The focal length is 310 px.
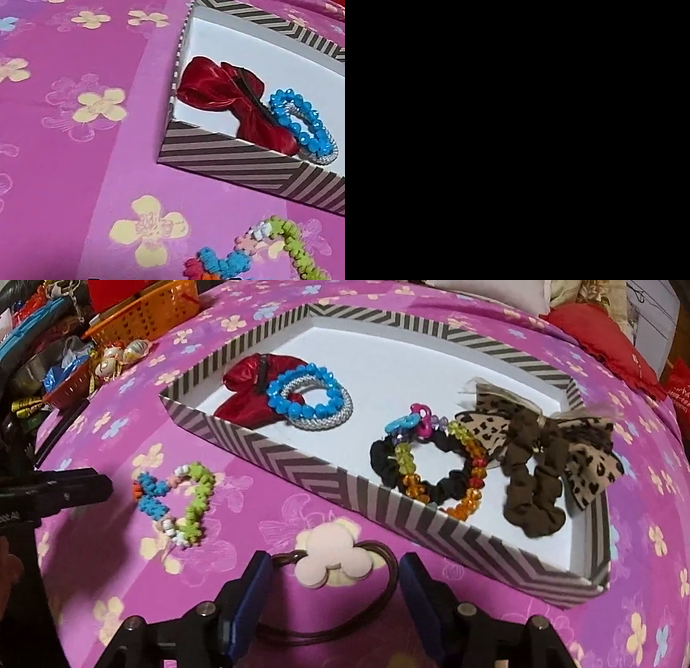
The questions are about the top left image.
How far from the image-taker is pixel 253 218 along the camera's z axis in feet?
0.581

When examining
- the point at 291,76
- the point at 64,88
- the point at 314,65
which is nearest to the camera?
the point at 64,88

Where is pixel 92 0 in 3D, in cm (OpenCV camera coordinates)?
(-8.7, -16.3, 32.3)

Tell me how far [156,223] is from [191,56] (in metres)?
0.168

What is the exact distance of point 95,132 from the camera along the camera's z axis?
7.62 inches

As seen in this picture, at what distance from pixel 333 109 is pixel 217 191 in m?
0.183

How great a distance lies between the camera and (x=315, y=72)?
328 millimetres

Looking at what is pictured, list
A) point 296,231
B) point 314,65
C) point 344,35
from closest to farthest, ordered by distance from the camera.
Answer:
point 296,231
point 314,65
point 344,35

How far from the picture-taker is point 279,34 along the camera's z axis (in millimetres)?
332

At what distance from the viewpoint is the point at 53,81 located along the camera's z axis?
0.218 m

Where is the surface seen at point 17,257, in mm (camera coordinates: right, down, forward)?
(-76, 54, 129)

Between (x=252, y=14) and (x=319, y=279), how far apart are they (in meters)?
0.281

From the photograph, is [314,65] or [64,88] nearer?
[64,88]

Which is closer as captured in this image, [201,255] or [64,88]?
[201,255]

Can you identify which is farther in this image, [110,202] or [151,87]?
[151,87]

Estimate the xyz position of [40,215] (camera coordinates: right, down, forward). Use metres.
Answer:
(-0.068, 0.037, 0.147)

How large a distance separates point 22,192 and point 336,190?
0.185 meters

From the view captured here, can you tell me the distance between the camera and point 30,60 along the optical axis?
23.2 centimetres

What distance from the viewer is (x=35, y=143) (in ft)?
0.582

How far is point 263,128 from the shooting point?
0.686ft

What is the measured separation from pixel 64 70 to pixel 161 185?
0.124 meters

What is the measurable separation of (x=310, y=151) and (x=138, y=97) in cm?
13.0

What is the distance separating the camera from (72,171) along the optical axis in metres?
0.170
